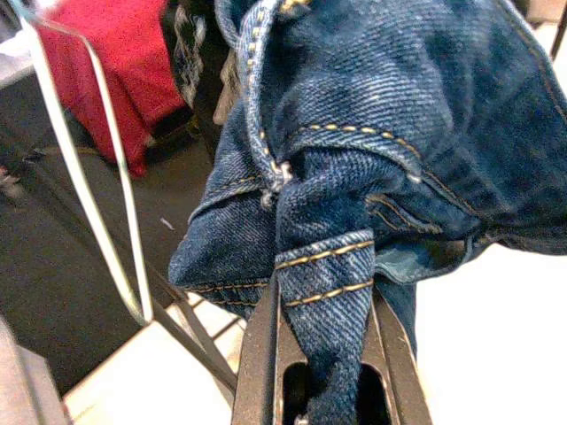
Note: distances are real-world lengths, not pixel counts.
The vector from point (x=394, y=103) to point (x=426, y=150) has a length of 15 millimeters.
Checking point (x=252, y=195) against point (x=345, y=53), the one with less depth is point (x=345, y=53).
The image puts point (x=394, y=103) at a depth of 73 millimeters.
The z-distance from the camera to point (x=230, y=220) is 106 millimeters.
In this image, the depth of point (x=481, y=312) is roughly 806 millimeters.
